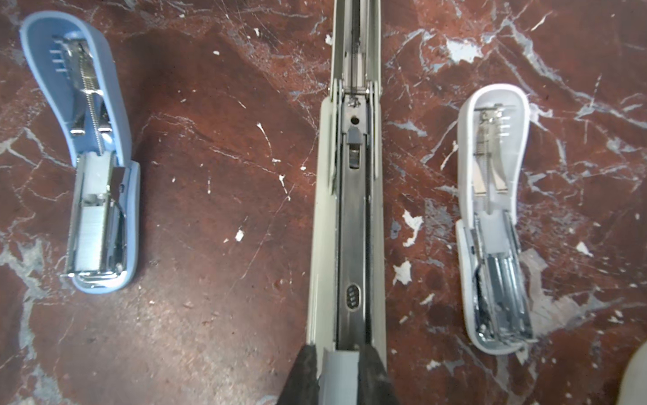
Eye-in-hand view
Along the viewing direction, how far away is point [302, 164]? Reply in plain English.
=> From the lens, point [302, 164] is about 6.3 in away.
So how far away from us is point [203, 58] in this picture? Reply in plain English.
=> Relative to the camera, point [203, 58] sits at a depth of 6.7 in.
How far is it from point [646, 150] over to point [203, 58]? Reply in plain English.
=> The segment joining point [646, 150] and point [203, 58] has a length of 10.0 in.
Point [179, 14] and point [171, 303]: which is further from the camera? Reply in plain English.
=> Ranking point [179, 14] and point [171, 303] by depth, the farther comes out as point [179, 14].
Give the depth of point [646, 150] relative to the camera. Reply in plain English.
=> The camera's distance to point [646, 150] comes out to 6.3 in.
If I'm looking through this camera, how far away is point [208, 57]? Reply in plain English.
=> The range from the camera to point [208, 57] is 6.7 in.
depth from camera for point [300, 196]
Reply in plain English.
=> The image puts point [300, 196] at a depth of 6.2 in.
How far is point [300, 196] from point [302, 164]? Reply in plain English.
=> Straight-line distance, point [300, 196] to point [302, 164]: 0.6 in.
